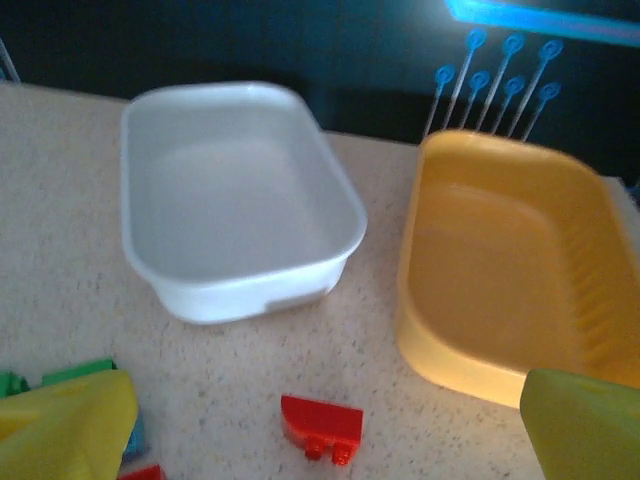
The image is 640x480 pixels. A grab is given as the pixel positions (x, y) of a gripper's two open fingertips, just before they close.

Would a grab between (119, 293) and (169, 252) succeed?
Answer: Yes

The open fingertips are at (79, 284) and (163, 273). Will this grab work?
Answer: No

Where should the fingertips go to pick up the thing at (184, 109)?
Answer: [[99, 200], [169, 195]]

